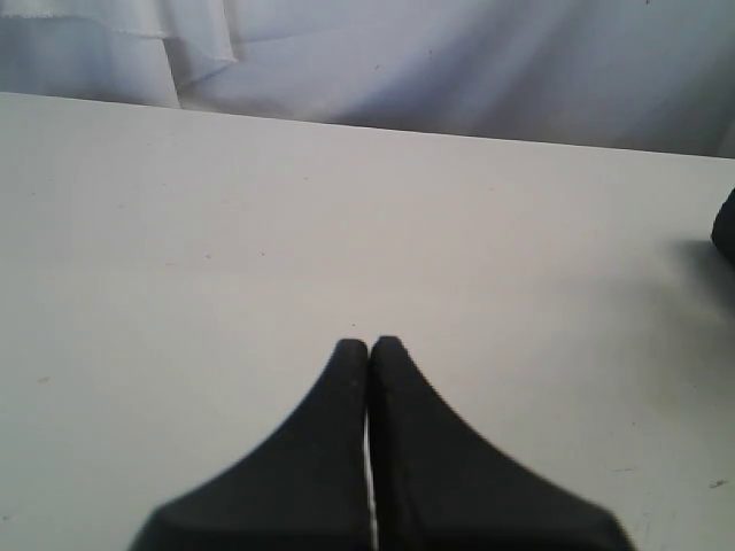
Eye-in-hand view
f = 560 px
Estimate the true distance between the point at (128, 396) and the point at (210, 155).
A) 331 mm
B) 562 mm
A)

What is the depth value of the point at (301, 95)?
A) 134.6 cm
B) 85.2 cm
B)

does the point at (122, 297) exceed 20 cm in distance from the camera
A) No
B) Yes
B)

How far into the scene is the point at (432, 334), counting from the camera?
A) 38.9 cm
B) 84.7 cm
A)

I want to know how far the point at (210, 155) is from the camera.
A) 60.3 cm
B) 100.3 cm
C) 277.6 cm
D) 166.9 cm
A)

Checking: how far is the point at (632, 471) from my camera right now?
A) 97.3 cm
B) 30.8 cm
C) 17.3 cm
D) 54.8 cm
B)

